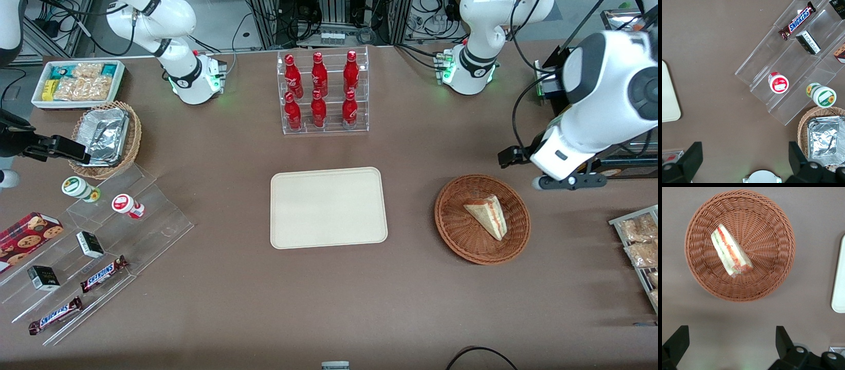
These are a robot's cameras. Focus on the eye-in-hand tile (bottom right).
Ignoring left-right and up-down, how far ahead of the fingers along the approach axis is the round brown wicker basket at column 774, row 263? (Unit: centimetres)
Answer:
28.8
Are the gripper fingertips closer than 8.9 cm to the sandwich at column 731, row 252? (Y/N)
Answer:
N
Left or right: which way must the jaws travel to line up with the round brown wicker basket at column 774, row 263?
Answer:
right
